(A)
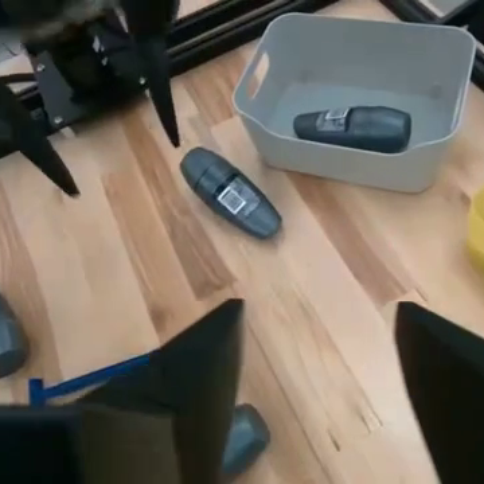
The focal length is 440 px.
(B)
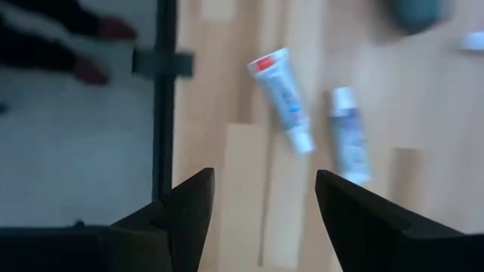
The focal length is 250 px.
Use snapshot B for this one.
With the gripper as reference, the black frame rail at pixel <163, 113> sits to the left.
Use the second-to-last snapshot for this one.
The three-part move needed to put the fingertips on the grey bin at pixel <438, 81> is 5.7 in right, 2.2 in up and 14.2 in forward.
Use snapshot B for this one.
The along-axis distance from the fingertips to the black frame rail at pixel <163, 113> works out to 5.9 in.
